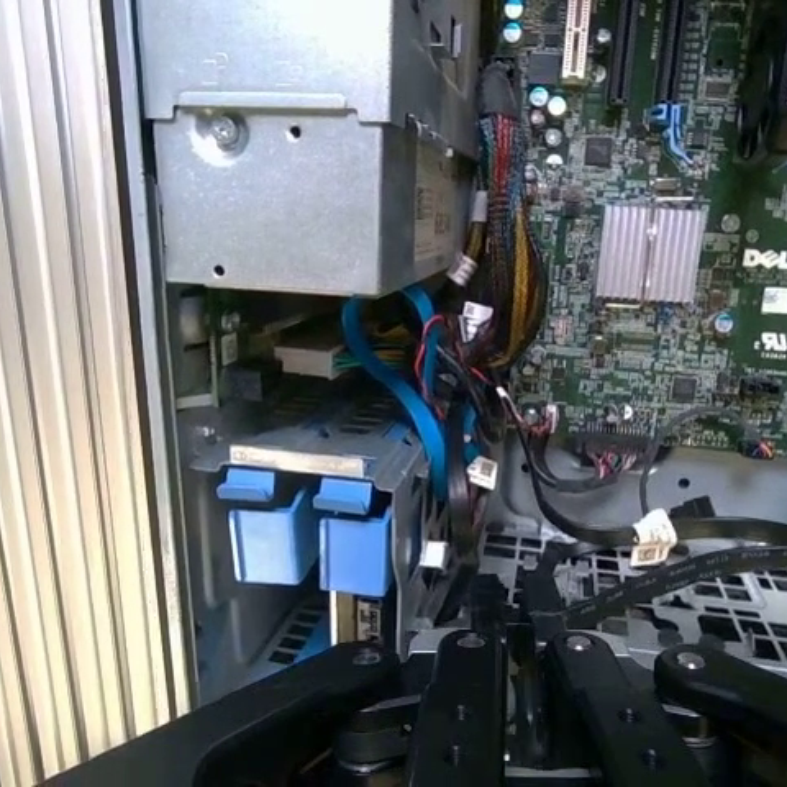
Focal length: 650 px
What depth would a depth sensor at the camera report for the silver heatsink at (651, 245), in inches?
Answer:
11.2
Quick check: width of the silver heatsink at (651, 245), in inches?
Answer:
1.7
